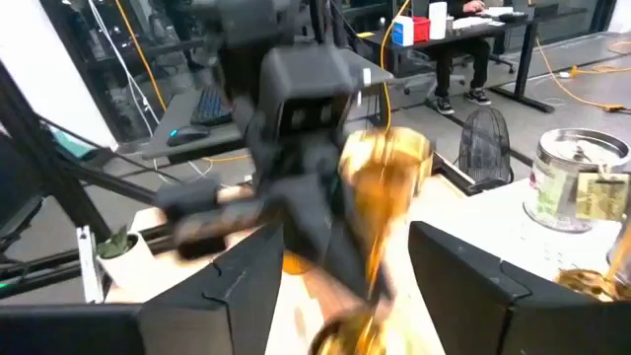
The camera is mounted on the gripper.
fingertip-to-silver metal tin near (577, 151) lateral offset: 25cm to the right
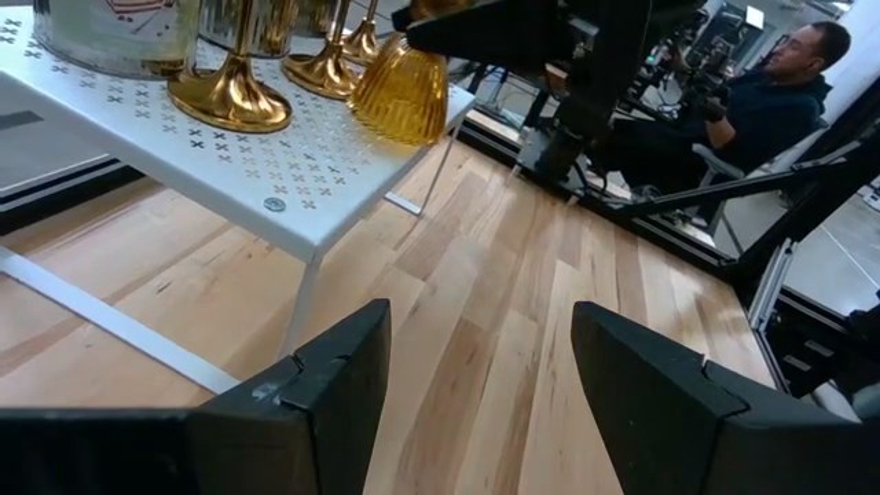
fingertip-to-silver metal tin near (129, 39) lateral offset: 18cm to the left
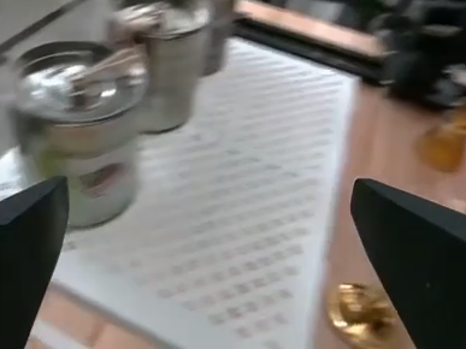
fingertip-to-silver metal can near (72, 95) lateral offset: 7cm to the left
